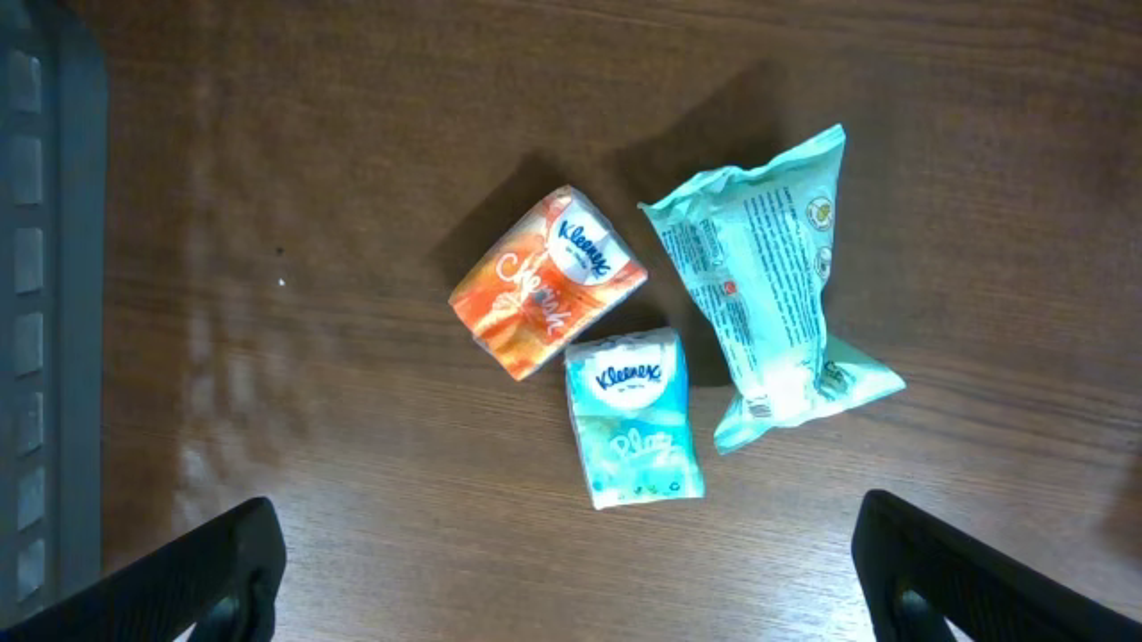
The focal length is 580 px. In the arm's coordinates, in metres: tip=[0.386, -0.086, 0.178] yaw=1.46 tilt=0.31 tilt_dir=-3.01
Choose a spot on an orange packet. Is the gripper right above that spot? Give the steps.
Orange packet: at (557, 273)
Going straight down, the gripper lands at: (598, 340)
Gap right in the picture ≈ -0.018 m
Gap up in the picture ≈ 0.029 m
Picture right, in the arm's axes = (cos(yaw), sin(yaw)) = (cos(1.46), sin(1.46)) = (0.111, 0.994)
Picture up, in the arm's axes = (-sin(yaw), cos(yaw)) = (-0.994, 0.111)
Move = gap right × picture right + gap up × picture up = -0.018 × (0.111, 0.994) + 0.029 × (-0.994, 0.111) = (-0.031, -0.015) m
Goal = tip + move = (0.386, -0.086) + (-0.031, -0.015) = (0.355, -0.101) m
Length of the move = √((-0.031)² + (-0.015)²) = 0.034 m
Lined up (within 0.02 m)? 0.034 ≥ 0.02, so no
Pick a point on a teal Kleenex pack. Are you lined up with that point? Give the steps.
Teal Kleenex pack: at (628, 382)
Going straight down, the gripper lands at: (598, 340)
Gap right in the picture ≈ 0.013 m
Gap up in the picture ≈ -0.017 m
Picture right, in the arm's axes = (cos(yaw), sin(yaw)) = (cos(1.46), sin(1.46)) = (0.111, 0.994)
Picture up, in the arm's axes = (-sin(yaw), cos(yaw)) = (-0.994, 0.111)
Move = gap right × picture right + gap up × picture up = 0.013 × (0.111, 0.994) + (-0.017) × (-0.994, 0.111) = (0.018, 0.011) m
Goal = tip + move = (0.386, -0.086) + (0.018, 0.011) = (0.404, -0.075) m
Length of the move = √(0.018² + 0.011²) = 0.021 m
Lined up (within 0.02 m)? 0.021 ≥ 0.02, so no
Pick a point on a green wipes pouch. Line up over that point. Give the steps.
Green wipes pouch: at (743, 222)
Going straight down, the gripper lands at: (598, 340)
Gap right in the picture ≈ 0.055 m
Gap up in the picture ≈ 0.052 m
Picture right, in the arm's axes = (cos(yaw), sin(yaw)) = (cos(1.46), sin(1.46)) = (0.111, 0.994)
Picture up, in the arm's axes = (-sin(yaw), cos(yaw)) = (-0.994, 0.111)
Move = gap right × picture right + gap up × picture up = 0.055 × (0.111, 0.994) + 0.052 × (-0.994, 0.111) = (-0.046, 0.060) m
Goal = tip + move = (0.386, -0.086) + (-0.046, 0.060) = (0.340, -0.026) m
Length of the move = √((-0.046)² + 0.060²) = 0.076 m
Already lined up (within 0.02 m)? 0.076 ≥ 0.02, so no
